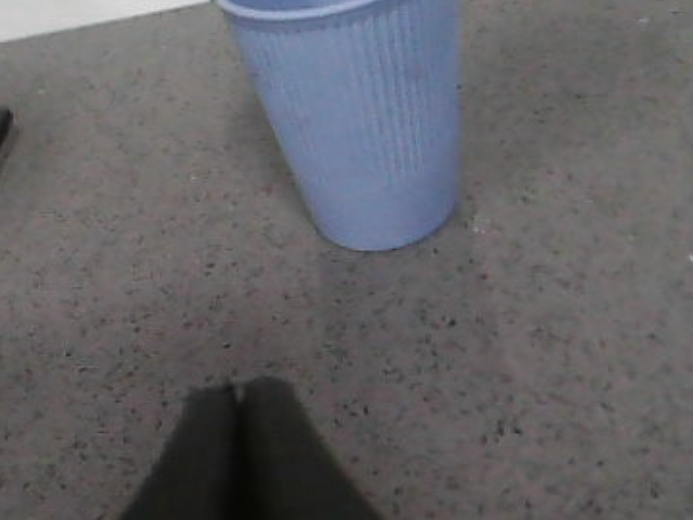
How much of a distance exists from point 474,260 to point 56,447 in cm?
15.7

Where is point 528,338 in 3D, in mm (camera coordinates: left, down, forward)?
(-57, 24, 309)

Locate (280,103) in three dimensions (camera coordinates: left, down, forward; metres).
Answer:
(0.021, -0.051, 0.304)

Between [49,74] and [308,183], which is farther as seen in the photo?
[49,74]

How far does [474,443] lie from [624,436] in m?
0.041

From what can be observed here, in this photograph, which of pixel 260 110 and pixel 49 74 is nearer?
pixel 260 110

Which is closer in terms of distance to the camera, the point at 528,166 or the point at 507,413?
the point at 507,413

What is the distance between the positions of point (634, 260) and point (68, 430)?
0.197 metres

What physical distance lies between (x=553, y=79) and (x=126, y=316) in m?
0.211

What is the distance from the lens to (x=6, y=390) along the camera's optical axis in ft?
1.094

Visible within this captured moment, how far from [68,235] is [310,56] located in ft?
0.554

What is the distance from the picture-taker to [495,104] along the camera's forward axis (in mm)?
412

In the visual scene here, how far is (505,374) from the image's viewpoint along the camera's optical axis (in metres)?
0.299

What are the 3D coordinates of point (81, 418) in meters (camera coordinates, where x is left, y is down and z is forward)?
(0.090, 0.054, 0.317)

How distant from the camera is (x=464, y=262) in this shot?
1.114 ft

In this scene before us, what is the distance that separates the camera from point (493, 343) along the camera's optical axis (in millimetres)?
309

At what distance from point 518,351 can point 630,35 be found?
0.195 m

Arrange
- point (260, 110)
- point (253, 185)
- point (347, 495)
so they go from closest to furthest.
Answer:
point (347, 495) → point (253, 185) → point (260, 110)

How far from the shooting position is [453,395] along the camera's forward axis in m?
0.297

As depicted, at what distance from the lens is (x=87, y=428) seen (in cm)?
31.3

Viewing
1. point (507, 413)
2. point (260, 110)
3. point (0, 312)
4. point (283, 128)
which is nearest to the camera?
point (507, 413)

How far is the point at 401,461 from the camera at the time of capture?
11.10 inches

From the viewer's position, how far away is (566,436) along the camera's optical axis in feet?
0.916
